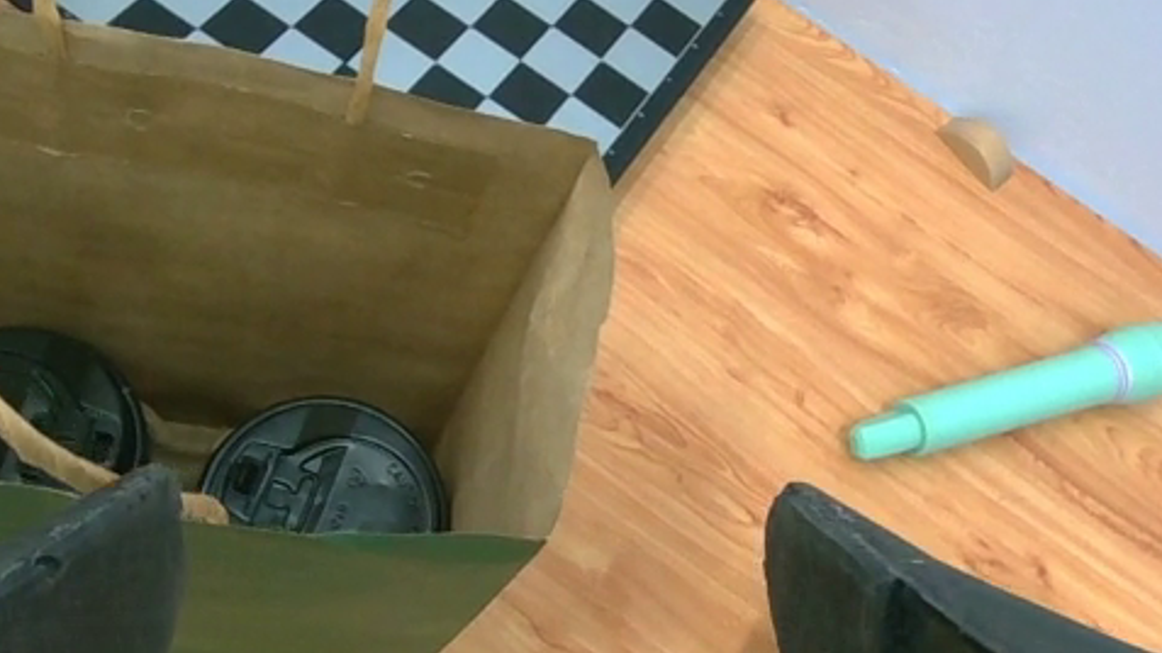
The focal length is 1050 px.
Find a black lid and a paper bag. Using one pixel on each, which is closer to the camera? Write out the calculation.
Black lid: pixel (320, 469), depth ≈ 37.1 cm
Paper bag: pixel (125, 186), depth ≈ 30.5 cm
Comparison: 30.5 < 37.1
Closer: paper bag
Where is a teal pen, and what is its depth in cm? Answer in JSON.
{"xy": [1143, 359], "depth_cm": 59.8}
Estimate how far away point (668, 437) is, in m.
0.549
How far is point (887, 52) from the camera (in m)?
0.693
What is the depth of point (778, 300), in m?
0.602
